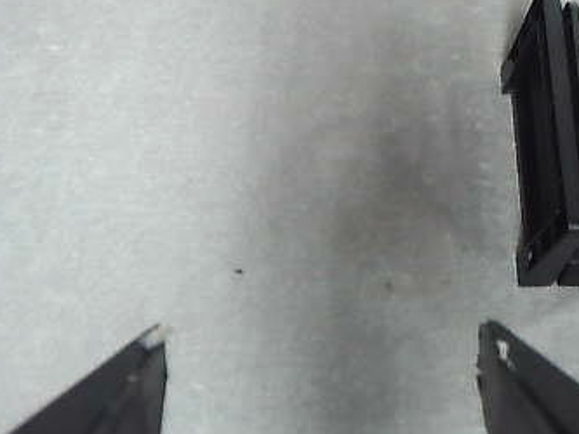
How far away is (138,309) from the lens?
1.261 ft

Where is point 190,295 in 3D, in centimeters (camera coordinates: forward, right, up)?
(38.6, -4.7, -3.8)

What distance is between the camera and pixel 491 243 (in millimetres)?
391

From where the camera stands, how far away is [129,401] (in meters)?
0.105

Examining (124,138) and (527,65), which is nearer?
(527,65)

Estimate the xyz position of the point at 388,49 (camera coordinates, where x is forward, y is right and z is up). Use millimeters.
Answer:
(433, 55, 94)

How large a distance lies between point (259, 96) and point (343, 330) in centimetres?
13.5

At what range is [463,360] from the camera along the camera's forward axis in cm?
37.1

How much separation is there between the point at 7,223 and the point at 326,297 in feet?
0.535

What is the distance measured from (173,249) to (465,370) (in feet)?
0.498

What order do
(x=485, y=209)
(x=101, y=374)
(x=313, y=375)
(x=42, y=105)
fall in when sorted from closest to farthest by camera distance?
(x=101, y=374) → (x=313, y=375) → (x=485, y=209) → (x=42, y=105)

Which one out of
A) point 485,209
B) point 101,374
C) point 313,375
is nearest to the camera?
point 101,374

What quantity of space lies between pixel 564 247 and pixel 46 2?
0.312 metres

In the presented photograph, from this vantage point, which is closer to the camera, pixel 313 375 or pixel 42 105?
pixel 313 375

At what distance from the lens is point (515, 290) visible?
38.2cm

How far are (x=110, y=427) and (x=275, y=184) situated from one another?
310 mm

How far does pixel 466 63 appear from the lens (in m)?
0.428

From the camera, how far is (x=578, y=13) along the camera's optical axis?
34.5cm

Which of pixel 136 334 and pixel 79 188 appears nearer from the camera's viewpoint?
pixel 136 334

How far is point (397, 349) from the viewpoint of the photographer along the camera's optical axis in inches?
14.71

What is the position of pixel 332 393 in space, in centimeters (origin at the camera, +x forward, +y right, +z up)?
(36.7, 2.0, -8.0)

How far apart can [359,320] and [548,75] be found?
0.470 feet

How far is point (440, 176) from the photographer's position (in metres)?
0.405
